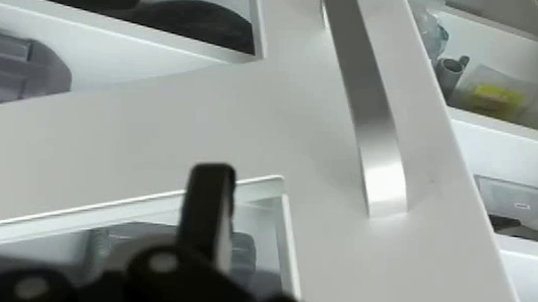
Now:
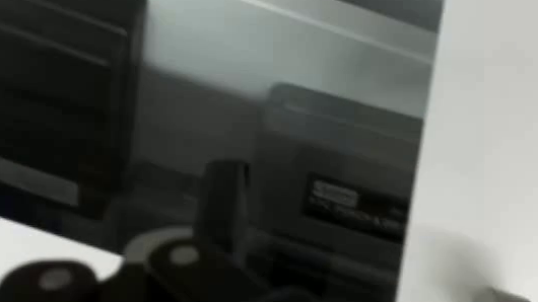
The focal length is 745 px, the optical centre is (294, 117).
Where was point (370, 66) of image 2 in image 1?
hidden
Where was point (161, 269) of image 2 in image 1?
on the gripper
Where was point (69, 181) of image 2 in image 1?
out of view
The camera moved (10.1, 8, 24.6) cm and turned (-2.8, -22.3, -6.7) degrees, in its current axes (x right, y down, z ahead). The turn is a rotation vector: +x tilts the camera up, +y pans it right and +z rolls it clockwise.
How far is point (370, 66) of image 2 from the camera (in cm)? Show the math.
In image 1: hidden, so can't triangulate
Depth by eye ≈ 43.8 cm
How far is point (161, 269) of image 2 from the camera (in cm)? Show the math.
In image 1: it moves with the camera, so can't triangulate
Depth by eye ≈ 11.4 cm
